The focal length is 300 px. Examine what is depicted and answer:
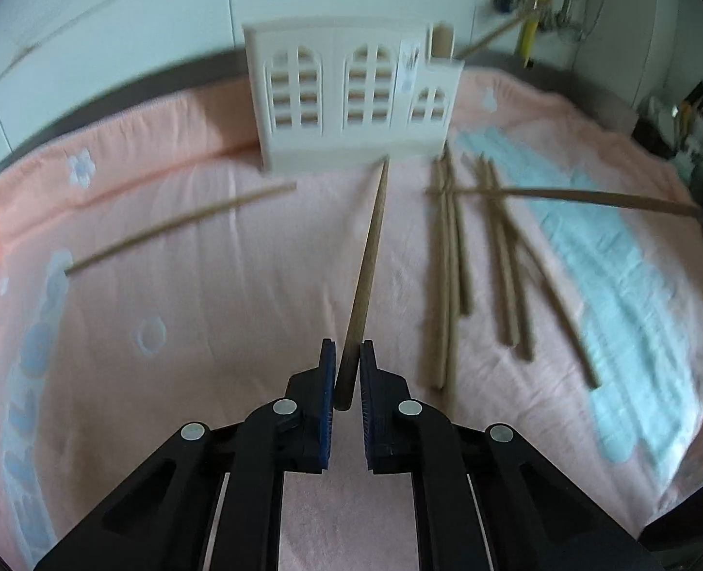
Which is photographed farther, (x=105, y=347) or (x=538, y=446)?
(x=105, y=347)

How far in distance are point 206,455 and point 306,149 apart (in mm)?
245

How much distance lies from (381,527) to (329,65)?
29.5 centimetres

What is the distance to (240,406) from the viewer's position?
13.9cm

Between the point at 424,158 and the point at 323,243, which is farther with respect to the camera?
the point at 424,158

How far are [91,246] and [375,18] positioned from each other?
316 mm

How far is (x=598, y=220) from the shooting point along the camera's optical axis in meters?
0.248

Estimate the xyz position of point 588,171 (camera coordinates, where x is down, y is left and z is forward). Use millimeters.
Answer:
(-159, -344, 307)

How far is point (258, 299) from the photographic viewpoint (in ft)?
0.584

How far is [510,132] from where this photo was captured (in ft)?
1.167

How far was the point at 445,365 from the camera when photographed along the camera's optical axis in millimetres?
156

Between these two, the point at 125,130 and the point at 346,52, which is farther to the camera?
the point at 125,130

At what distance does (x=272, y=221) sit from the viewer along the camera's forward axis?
21.9 centimetres

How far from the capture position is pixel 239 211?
22.5cm

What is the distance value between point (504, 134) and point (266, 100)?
0.337m

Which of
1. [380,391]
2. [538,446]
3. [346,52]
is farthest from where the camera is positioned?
[346,52]

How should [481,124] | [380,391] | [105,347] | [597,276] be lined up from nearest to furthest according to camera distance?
[380,391] → [105,347] → [597,276] → [481,124]

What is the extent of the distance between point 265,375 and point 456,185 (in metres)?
0.231

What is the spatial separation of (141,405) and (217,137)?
0.257 meters

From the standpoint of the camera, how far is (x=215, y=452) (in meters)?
0.066

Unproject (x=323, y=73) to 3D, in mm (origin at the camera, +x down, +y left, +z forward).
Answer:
(-164, 21, 189)

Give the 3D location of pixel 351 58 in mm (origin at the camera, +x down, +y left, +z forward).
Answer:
(-174, 0, 181)

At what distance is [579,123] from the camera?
35.9 centimetres
